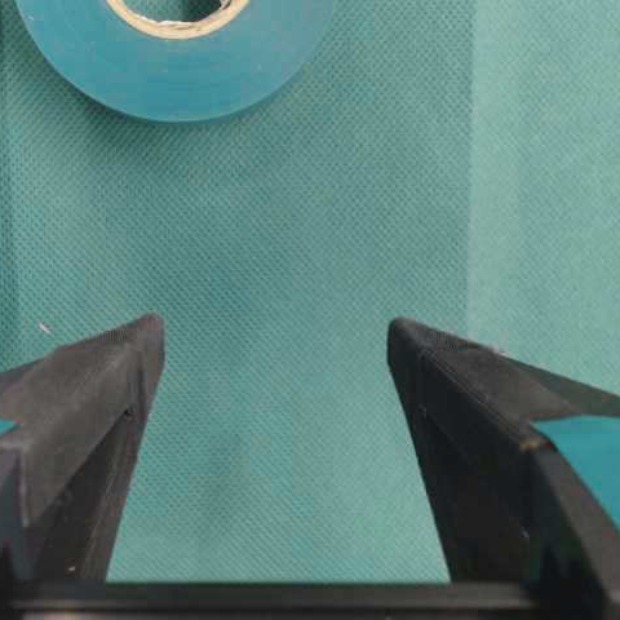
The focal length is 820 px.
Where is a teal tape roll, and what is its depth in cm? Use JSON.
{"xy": [207, 70], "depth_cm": 17.5}
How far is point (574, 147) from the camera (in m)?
0.20
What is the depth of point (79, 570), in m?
0.12
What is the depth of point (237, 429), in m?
0.20
